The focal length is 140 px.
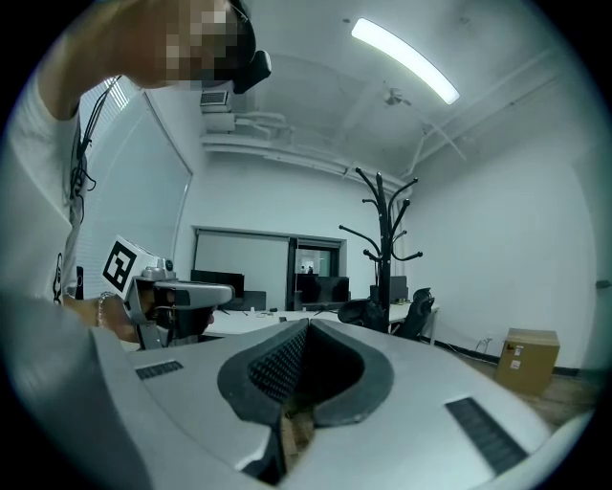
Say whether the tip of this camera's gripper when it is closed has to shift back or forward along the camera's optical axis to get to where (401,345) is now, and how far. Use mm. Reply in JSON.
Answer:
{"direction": "back", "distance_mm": 48}

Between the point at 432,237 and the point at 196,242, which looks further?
the point at 432,237

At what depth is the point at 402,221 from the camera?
270.1 centimetres

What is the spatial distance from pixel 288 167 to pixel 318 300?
2.08 m

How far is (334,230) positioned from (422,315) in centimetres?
162.7

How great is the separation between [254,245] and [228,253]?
39.2cm

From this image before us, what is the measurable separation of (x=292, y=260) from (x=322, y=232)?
0.64 metres

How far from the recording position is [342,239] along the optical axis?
2284mm

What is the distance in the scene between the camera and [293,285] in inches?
82.87

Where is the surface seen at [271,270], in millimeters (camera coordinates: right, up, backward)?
(-540, -364, -2001)

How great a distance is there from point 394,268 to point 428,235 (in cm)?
89.8

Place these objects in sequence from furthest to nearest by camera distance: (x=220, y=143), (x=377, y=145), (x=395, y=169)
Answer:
(x=395, y=169)
(x=377, y=145)
(x=220, y=143)

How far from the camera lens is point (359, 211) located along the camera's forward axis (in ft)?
8.08

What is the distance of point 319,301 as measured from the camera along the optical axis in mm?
1850

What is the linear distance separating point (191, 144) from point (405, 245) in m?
3.88

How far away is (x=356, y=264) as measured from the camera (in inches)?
89.50

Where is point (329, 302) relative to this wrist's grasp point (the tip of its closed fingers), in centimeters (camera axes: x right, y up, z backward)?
(28.7, -73.8, -176.6)

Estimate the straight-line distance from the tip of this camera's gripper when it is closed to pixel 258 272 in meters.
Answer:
1.99

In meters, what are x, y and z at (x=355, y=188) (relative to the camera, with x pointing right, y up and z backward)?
(0.861, 1.057, -2.501)

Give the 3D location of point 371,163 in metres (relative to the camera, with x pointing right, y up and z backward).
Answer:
(1.306, 1.707, -2.629)

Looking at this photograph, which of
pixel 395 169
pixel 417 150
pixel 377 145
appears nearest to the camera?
pixel 417 150

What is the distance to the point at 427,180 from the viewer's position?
7.108 feet

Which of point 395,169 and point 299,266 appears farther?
point 395,169

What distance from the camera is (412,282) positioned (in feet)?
8.05

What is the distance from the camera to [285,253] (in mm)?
2099

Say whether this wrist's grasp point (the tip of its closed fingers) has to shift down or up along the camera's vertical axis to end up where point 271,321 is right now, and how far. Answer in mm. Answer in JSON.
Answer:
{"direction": "down", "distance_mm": 745}
